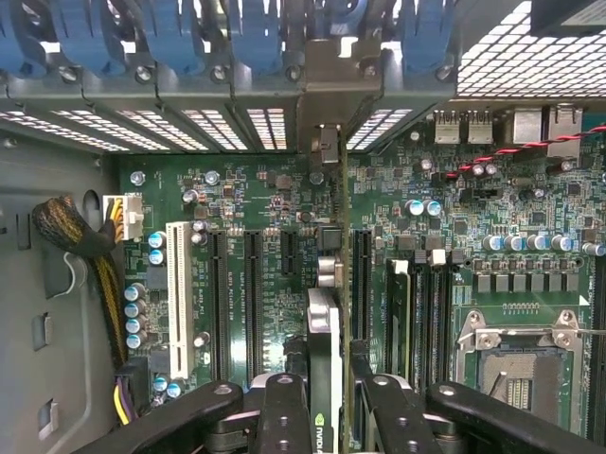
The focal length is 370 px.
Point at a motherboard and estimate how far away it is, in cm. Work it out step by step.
Position in the image: (470, 283)
Edges: (125, 253), (597, 285)
Size in the image = √((597 - 125)² + (285 - 253)²) = 473 px
True size ≈ 27.6 cm
Depth = focal length · true size / size in the image = 370 · 27.6 / 473 = 21.6 cm
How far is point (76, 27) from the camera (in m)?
0.09
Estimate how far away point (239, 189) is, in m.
0.21
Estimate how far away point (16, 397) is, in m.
0.14
